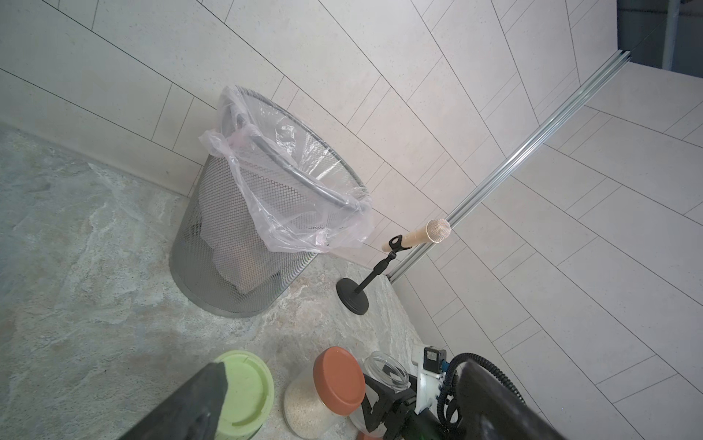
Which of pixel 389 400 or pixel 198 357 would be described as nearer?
pixel 198 357

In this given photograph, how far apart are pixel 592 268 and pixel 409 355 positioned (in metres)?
0.528

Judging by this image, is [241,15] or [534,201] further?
[534,201]

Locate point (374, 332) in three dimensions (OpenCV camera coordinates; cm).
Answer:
(8.7, 25.1, 65.0)

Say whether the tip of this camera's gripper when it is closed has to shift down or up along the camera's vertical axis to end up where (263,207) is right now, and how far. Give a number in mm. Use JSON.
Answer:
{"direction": "up", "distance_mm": 76}

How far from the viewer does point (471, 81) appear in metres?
0.638

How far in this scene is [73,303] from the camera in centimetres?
29.6

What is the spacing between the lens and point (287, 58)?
1.620 feet

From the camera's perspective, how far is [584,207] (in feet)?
2.271

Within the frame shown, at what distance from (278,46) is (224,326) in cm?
49.1

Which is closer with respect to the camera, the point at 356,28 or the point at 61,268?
the point at 61,268

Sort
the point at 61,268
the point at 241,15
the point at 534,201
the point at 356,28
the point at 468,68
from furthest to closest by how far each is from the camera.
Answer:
the point at 534,201, the point at 468,68, the point at 356,28, the point at 241,15, the point at 61,268

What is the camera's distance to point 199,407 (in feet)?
0.241

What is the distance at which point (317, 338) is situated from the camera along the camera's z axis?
1.668 feet

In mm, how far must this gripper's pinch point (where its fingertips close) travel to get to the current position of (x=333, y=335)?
478

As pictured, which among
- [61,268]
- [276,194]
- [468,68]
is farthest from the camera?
[468,68]

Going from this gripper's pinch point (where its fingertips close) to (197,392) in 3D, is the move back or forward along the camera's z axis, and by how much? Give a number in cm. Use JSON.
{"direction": "back", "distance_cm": 2.1}

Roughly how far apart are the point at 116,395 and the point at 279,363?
0.209 metres

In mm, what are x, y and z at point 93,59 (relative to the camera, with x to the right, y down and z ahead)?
(-409, -266, 406)

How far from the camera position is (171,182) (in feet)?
1.828

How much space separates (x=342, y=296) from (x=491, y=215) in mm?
612

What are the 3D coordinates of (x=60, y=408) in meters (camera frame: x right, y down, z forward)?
(-0.273, 0.161, 0.236)

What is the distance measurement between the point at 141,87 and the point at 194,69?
0.322ft

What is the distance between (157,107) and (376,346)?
67.5cm

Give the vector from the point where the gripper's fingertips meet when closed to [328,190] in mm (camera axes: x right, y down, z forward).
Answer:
(-16, -94, 190)

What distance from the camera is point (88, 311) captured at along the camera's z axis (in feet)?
0.980

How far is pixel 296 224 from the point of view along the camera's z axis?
306 millimetres
